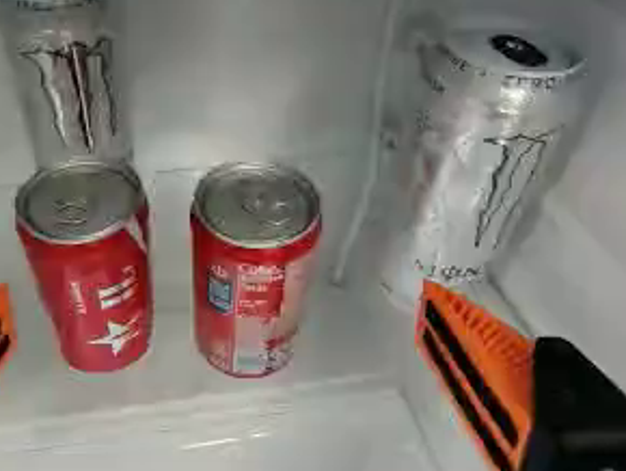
Q: How much distance lies between the silver can located at 67,87 and the surface at 624,31, point to point? Don't use digits.
A: Twenty-six centimetres
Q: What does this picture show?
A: It shows red soda cans and pale energy drink cans inside a white, fridge-like space, with orange and black gripper fingers at the edges.
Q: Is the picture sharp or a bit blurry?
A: It is a bit blurry, with soft detail and hard-to-read small print.
Q: What's the length of the vector from the surface at 523,469 to the surface at 270,238? Don't use digits.
A: Eleven centimetres
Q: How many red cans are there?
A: There are two red cans.
Q: What is the Euclidean distance between the surface at 516,27 and the surface at 346,160? Don't use digits.
A: Twenty centimetres
Q: I want to know how far the silver can located at 67,87 is from the camera. Don't use digits.
A: Twenty-five centimetres
